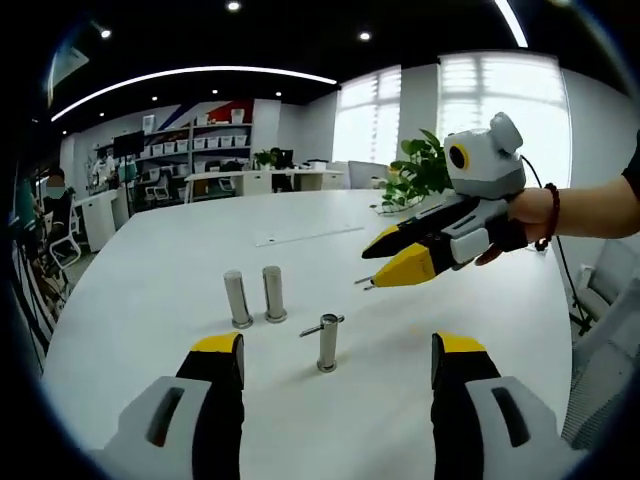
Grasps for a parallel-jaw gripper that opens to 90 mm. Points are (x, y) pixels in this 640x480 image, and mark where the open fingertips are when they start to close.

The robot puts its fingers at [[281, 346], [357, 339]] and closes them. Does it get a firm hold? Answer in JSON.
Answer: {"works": true}

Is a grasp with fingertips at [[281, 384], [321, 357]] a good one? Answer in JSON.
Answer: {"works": false, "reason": "finger_hits_object"}

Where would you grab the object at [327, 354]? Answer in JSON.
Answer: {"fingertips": [[304, 355], [342, 336]]}

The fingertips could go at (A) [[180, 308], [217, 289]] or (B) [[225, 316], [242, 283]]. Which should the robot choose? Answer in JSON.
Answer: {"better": "B", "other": "misses"}

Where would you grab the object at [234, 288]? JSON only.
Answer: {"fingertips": [[219, 302], [255, 296]]}

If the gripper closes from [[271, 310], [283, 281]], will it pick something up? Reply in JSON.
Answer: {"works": true}

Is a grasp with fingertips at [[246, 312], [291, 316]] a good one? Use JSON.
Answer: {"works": false, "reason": "misses"}

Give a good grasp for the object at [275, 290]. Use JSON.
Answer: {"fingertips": [[254, 294], [292, 293]]}

